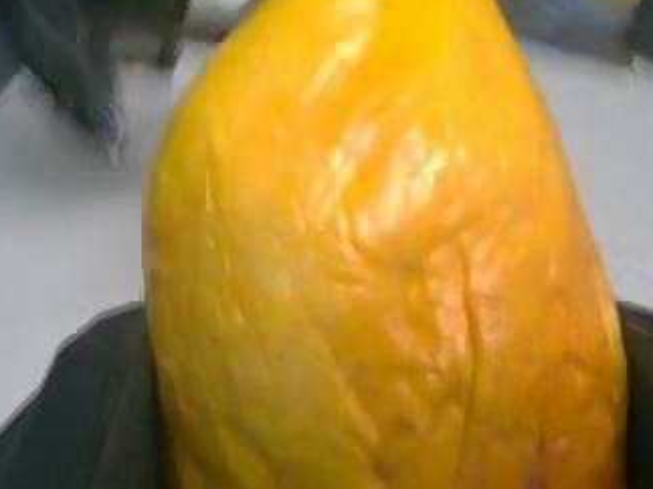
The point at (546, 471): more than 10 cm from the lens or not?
no
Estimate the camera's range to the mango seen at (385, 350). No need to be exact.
around 6 cm
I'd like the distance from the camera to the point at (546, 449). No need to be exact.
around 7 cm
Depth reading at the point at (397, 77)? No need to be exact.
around 7 cm
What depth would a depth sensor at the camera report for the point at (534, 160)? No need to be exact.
around 7 cm
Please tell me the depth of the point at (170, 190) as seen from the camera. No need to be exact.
around 7 cm
